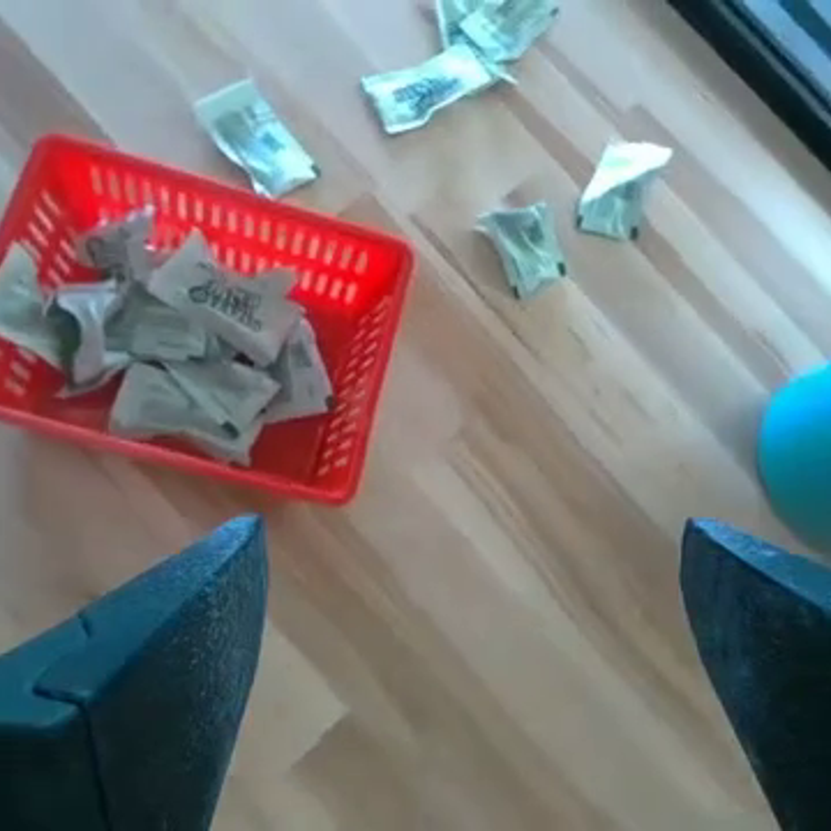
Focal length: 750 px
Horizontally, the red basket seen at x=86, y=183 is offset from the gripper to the left.
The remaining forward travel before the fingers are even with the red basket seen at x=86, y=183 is 22.4 cm.
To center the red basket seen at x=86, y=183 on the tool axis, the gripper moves 14.5 cm to the left and 3.8 cm up.
